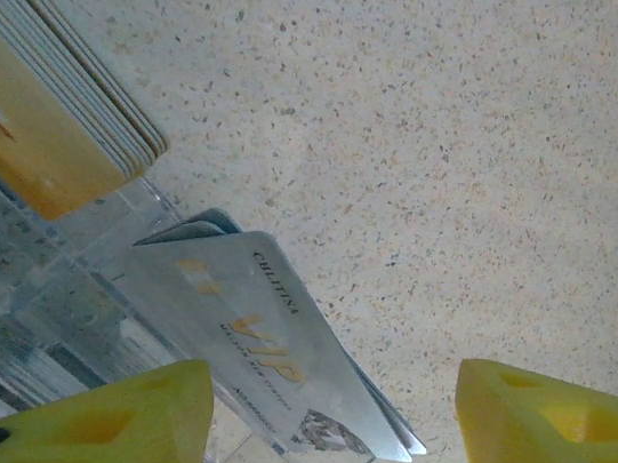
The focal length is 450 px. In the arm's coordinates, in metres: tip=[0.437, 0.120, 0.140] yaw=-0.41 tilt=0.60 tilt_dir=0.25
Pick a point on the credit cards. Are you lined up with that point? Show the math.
Credit cards: at (246, 336)
Spot straight below the gripper: (301, 353)
Error right in the image: about -0.009 m
Error up in the image: about 0.000 m
Image right, in the arm's axes = (cos(yaw), sin(yaw)) = (cos(-0.41), sin(-0.41)) = (0.917, -0.399)
Image up, in the arm's axes = (-sin(yaw), cos(yaw)) = (0.399, 0.917)
Move = error right * image right + error up * image up = -0.009 * (0.917, -0.399) + 0.000 * (0.399, 0.917) = (-0.008, 0.004) m
Target = tip + move = (0.437, 0.120) + (-0.008, 0.004) = (0.429, 0.124) m
Distance to move = sqrt((-0.008)^2 + 0.004^2) = 0.009 m
Lined up (within 0.02 m)? 0.009 < 0.02, so yes
